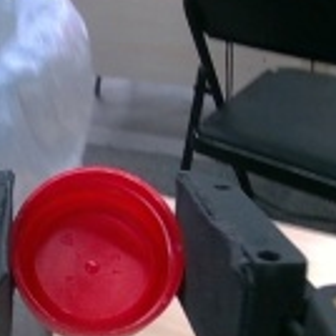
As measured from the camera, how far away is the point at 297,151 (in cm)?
109.1

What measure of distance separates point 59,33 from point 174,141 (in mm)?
1801

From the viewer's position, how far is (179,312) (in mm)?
436

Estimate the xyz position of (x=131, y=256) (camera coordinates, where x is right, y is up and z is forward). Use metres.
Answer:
(-0.007, -0.016, 0.096)

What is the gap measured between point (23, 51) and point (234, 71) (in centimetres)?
145.2

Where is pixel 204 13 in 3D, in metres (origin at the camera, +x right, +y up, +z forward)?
(0.060, 0.283, 1.048)

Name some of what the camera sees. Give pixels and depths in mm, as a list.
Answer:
- chair (329,86): 1317 mm
- red bottle cap (94,256): 96 mm

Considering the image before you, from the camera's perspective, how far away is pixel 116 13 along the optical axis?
67.93 inches

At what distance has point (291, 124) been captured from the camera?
3.854 feet

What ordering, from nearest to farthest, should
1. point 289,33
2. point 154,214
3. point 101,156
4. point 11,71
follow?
point 154,214 < point 11,71 < point 289,33 < point 101,156

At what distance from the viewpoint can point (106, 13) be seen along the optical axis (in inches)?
68.32

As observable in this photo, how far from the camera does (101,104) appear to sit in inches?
87.32

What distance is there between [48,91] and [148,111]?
201.3cm

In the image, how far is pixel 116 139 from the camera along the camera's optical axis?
199.8cm

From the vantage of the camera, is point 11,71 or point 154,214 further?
point 11,71

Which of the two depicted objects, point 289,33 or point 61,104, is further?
point 289,33

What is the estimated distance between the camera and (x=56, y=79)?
0.572 ft

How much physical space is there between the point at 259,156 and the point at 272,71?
0.36 meters
